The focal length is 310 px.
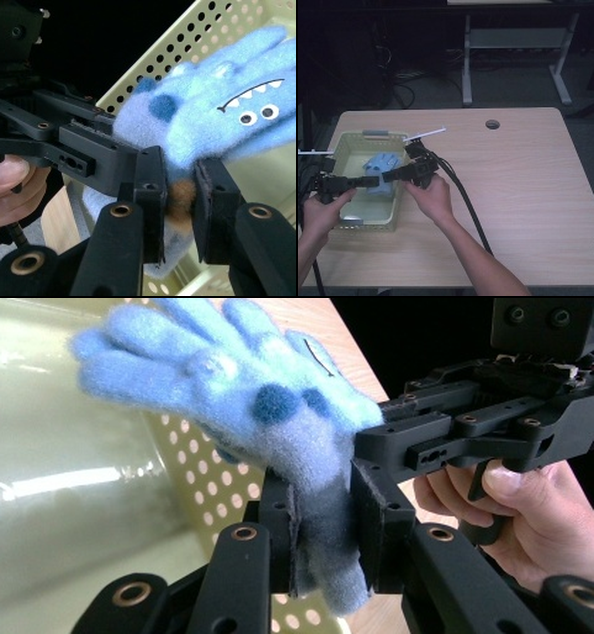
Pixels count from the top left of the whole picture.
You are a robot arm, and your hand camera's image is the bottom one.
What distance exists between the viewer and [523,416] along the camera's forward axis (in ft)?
0.408

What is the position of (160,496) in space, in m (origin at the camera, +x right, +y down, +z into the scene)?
(-0.092, 0.020, 0.207)

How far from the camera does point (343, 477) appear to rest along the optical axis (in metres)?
0.098

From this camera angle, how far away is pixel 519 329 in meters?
0.156

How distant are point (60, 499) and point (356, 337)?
2.191ft

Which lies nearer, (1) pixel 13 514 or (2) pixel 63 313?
(1) pixel 13 514

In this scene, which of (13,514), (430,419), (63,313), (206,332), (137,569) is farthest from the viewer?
(63,313)

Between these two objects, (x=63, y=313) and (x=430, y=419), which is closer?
(x=430, y=419)

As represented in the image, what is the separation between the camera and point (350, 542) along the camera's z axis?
0.293 feet

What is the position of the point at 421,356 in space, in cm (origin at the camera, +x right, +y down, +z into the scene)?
(26.1, -22.9, 64.1)

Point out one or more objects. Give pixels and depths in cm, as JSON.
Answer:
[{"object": "basket", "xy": [73, 481], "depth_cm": 17.5}]

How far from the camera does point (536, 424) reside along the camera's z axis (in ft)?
0.383

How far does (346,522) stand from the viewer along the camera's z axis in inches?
3.54

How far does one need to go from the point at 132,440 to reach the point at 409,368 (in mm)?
602

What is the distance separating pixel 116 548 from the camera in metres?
0.177

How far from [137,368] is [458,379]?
16.4 cm

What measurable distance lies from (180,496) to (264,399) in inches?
5.91

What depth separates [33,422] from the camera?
17.4 centimetres
